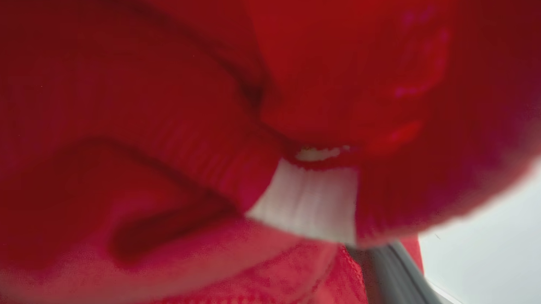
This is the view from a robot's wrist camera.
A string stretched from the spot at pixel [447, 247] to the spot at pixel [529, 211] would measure 7.4 in.
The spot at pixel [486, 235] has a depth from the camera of 19.6 in.
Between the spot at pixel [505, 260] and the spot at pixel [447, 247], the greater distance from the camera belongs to the spot at pixel [447, 247].
